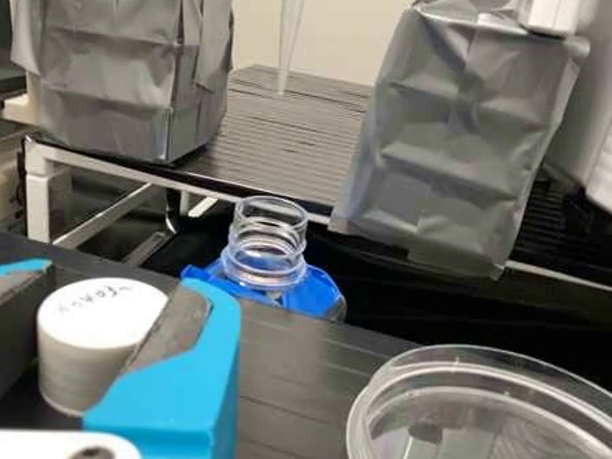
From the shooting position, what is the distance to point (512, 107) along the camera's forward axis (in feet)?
0.951

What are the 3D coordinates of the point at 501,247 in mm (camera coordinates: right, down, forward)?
(102, 9, 316)

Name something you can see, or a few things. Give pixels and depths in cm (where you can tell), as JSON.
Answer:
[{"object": "small white cap", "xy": [99, 337]}, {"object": "taped block", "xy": [121, 51], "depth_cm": 34.8}, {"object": "bottle", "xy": [263, 250]}]

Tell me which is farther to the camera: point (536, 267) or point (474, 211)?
point (536, 267)

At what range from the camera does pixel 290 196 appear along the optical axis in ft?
1.193

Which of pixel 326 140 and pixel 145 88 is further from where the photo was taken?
pixel 326 140

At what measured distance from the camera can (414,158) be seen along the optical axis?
310 millimetres

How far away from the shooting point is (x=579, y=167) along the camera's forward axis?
31.9 centimetres

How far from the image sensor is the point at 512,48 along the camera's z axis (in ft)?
0.920

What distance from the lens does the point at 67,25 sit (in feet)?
1.146

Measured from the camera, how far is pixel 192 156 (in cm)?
40.4

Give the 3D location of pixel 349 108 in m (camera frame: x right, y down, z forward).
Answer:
(0.047, -0.131, 0.652)

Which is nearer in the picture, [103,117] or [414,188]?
[414,188]

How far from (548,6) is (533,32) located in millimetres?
13

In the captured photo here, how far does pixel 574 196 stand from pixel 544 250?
0.115ft

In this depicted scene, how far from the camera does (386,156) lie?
0.313m

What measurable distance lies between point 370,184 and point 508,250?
0.079 metres

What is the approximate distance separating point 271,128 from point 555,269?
10.43 inches
